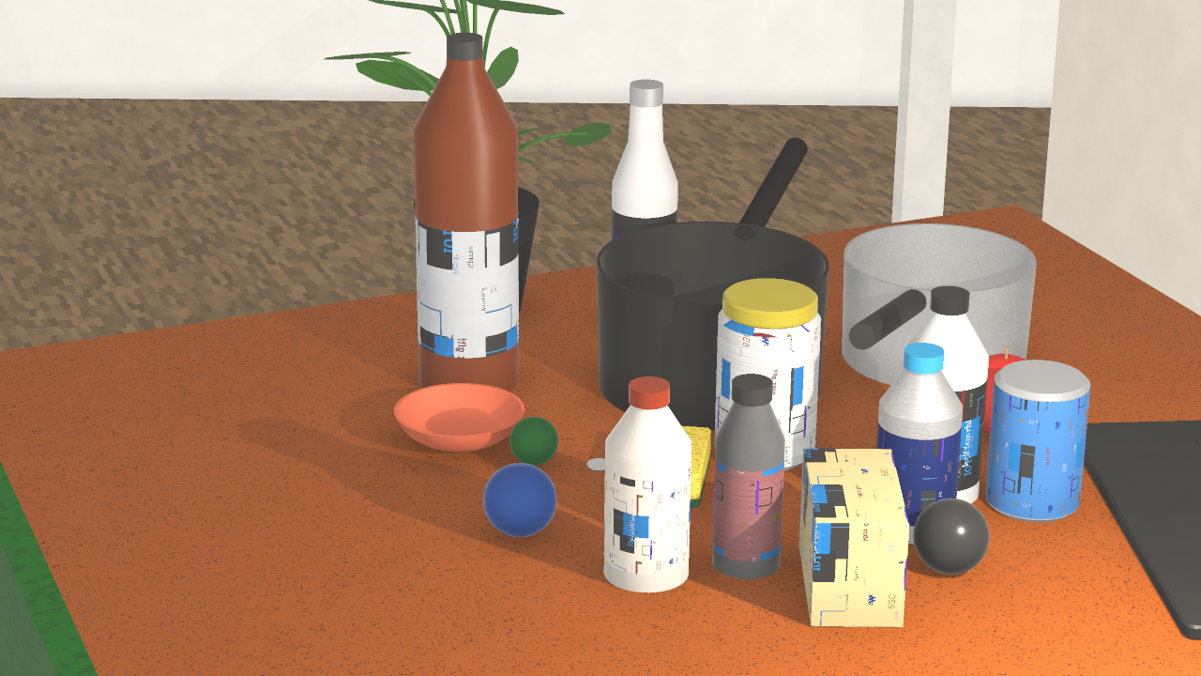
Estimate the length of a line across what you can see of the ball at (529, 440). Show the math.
Real span: about 3.9 cm
Edge pixels: (509, 440), (557, 440)
Span in the image = 557 - 509 = 48 px
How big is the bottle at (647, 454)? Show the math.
Real span: about 16.1 cm
Edge pixels: (647, 376), (647, 591)
Span in the image = 591 - 376 = 215 px
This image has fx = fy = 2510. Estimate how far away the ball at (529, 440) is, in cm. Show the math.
Distance = focal length * real span / span in the image = 2510 * 3.9 / 48 = 203.9 cm
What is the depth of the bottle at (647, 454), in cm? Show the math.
Distance = focal length * real span / span in the image = 2510 * 16.1 / 215 = 188.0 cm
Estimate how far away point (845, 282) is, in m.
2.230
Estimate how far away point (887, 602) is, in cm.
180.2
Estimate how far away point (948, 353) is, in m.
1.941
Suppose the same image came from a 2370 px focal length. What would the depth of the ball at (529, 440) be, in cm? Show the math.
Distance = focal length * real span / span in the image = 2370 * 3.9 / 48 = 192.6 cm
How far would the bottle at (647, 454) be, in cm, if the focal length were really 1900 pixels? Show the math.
Distance = focal length * real span / span in the image = 1900 * 16.1 / 215 = 142.3 cm
